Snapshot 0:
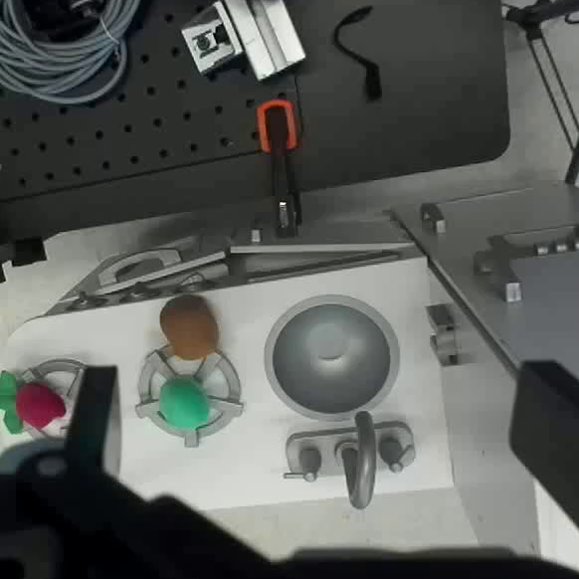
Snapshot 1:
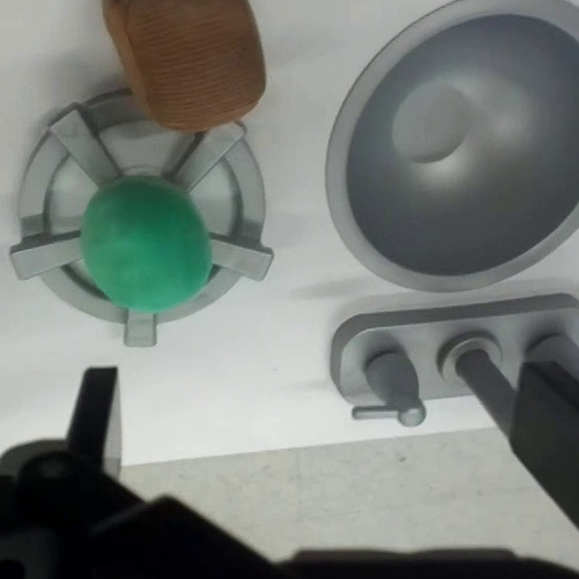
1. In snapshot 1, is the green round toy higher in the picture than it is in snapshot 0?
yes
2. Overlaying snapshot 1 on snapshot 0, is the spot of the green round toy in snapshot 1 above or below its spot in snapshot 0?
above
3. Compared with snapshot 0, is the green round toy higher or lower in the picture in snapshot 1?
higher
